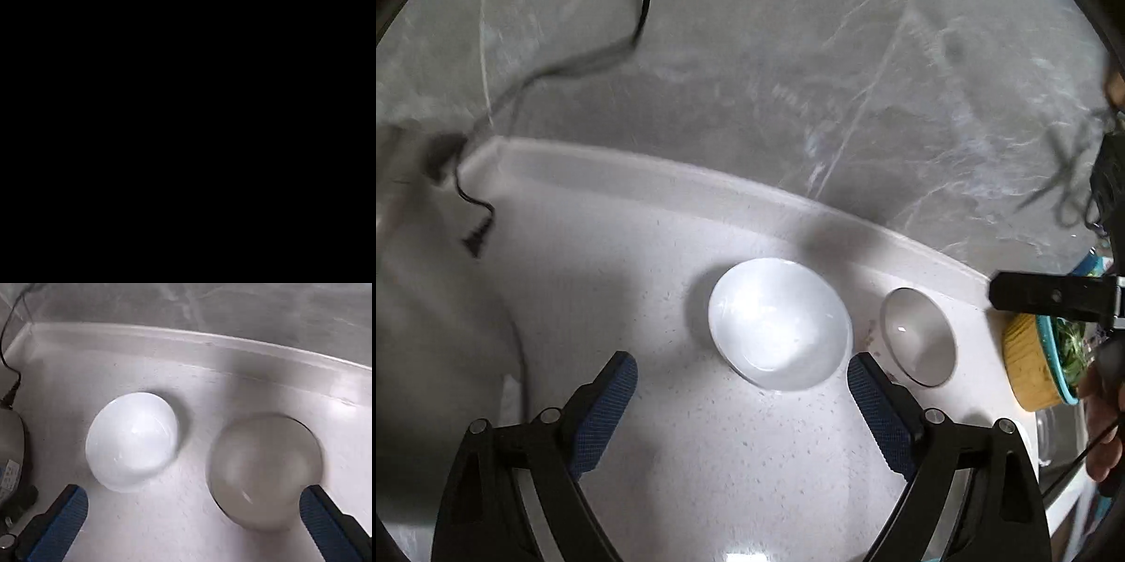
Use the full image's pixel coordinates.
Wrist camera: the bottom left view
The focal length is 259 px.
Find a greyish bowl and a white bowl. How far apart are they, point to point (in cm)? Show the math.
Greyish bowl: at (266, 472), depth: about 23.5 cm
White bowl: at (133, 441), depth: about 34.4 cm
Difference across the image: about 15.3 cm
Depth difference = 34.4 - 23.5 = 10.9 cm
Distance = sqrt(difference across the image^2 + depth difference^2) = sqrt(15.3^2 + 10.9^2) = 18.8 cm
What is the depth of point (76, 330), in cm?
40.0
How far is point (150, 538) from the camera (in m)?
0.28
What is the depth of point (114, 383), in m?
0.40
